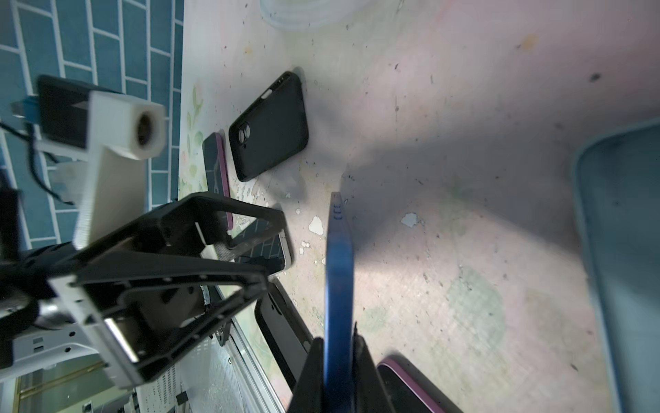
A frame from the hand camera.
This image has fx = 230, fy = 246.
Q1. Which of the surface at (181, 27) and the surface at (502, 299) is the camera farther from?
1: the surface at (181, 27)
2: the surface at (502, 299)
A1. 1

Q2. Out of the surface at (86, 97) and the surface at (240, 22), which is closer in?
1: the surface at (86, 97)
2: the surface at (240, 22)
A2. 1

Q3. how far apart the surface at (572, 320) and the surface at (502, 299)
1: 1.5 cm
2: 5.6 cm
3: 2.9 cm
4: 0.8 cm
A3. 3

